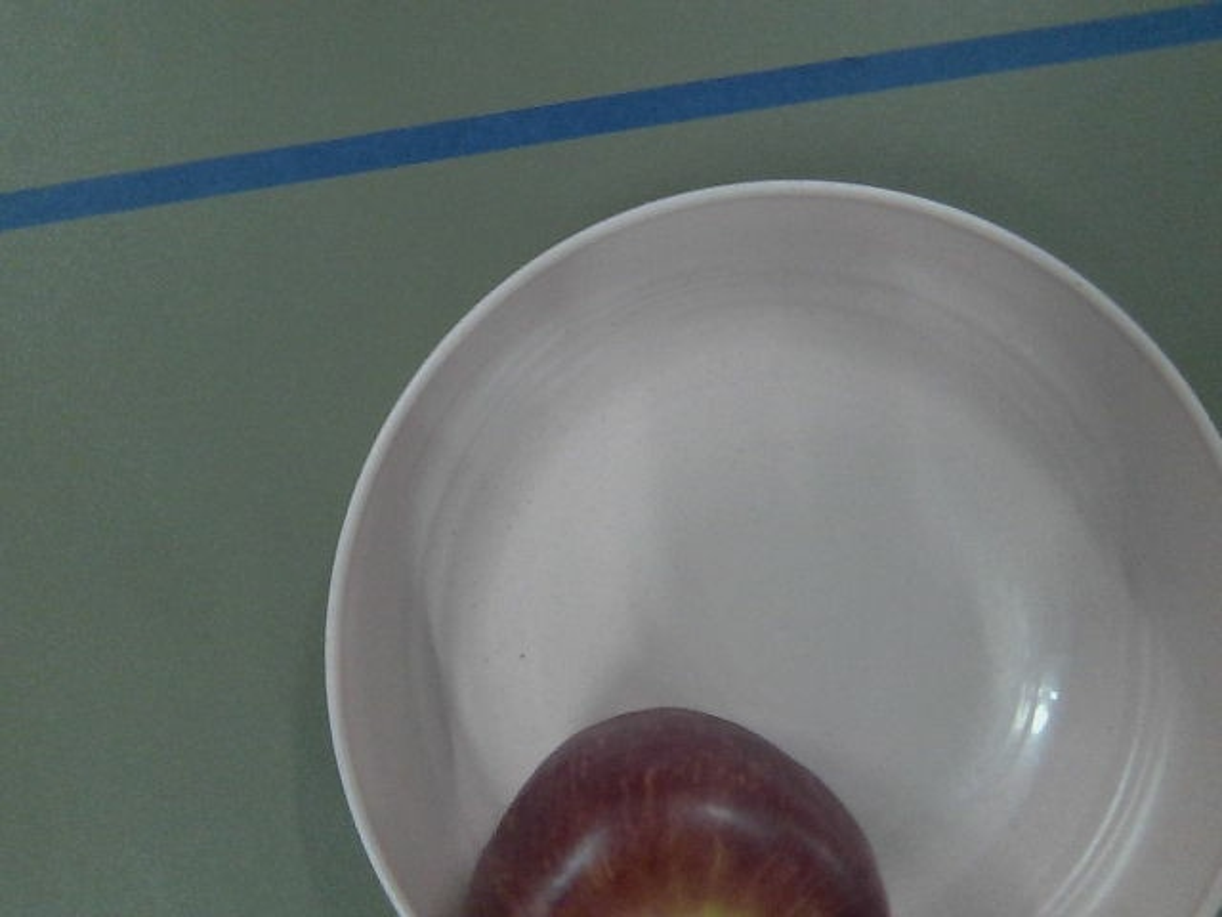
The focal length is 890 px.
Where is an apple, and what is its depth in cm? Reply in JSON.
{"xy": [669, 812], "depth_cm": 14.4}
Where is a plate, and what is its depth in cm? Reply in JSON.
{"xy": [808, 463], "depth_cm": 21.2}
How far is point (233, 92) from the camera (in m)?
0.229
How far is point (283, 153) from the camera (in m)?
0.227
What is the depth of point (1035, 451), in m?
0.208
